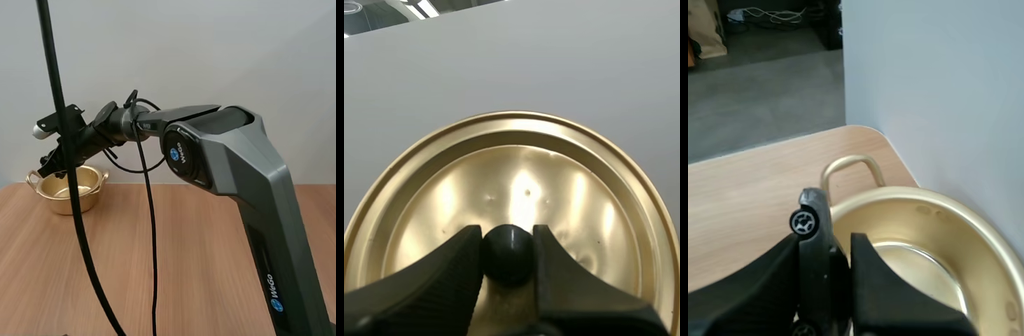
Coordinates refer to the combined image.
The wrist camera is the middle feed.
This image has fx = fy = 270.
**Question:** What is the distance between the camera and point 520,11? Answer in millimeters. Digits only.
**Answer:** 422

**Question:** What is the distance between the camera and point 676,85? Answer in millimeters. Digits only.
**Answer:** 430

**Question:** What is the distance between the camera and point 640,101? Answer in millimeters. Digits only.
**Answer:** 440

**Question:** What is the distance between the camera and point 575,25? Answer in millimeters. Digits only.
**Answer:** 420

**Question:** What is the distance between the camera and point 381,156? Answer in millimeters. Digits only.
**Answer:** 492

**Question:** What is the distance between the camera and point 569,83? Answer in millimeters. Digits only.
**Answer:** 439

